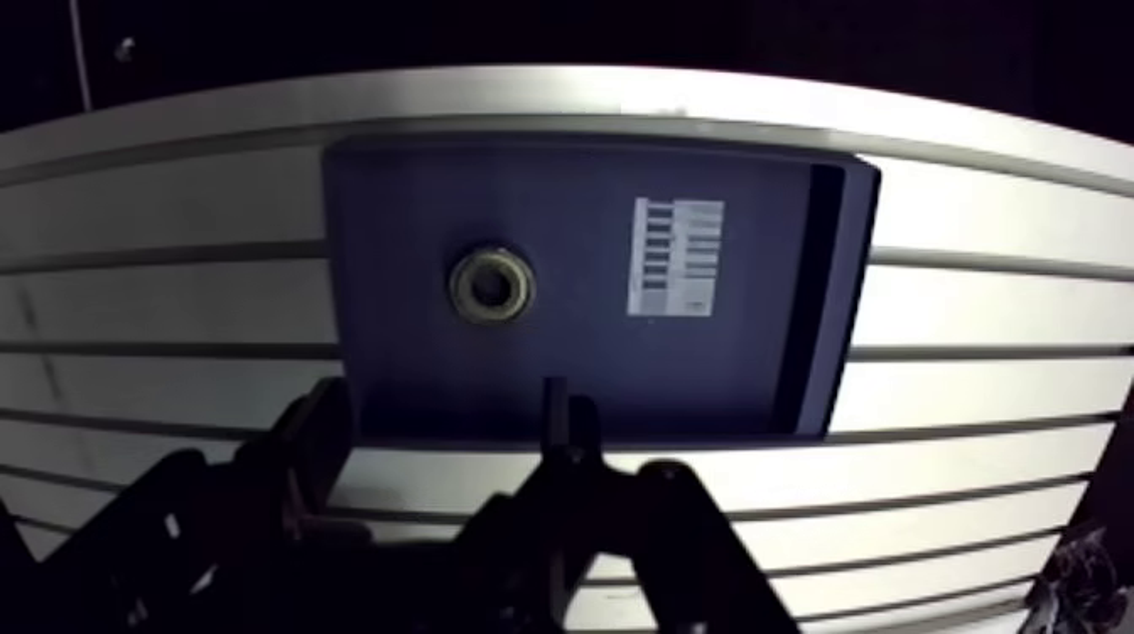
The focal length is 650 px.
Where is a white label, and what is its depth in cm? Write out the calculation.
Position in the image: (679, 228)
Opposite edges: (632, 255), (718, 260)
Size in the image = sqrt((718 - 632)^2 + (260 - 255)^2) = 86 px
Actual size: about 3.6 cm
Depth = focal length * actual size / size in the image = 650 * 3.6 / 86 = 27.2 cm
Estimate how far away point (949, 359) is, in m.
0.291
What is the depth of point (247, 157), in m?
0.244
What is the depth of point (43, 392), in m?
0.297
